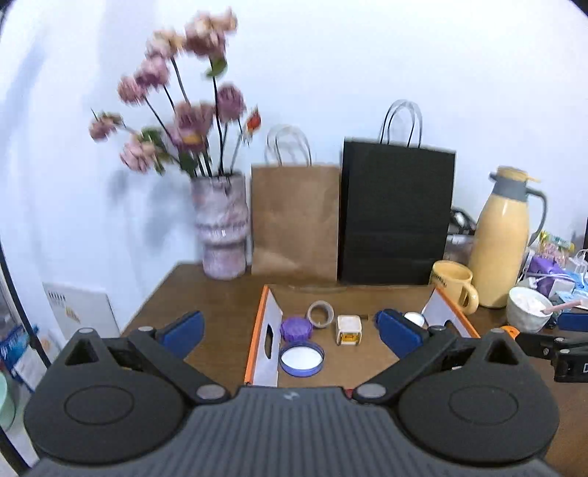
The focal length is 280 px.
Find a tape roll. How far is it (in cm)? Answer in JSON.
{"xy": [321, 303], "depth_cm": 47.6}
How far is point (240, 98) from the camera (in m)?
0.430
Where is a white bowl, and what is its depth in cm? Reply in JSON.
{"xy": [515, 312], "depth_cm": 40.1}
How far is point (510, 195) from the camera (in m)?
0.445
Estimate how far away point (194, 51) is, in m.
0.302
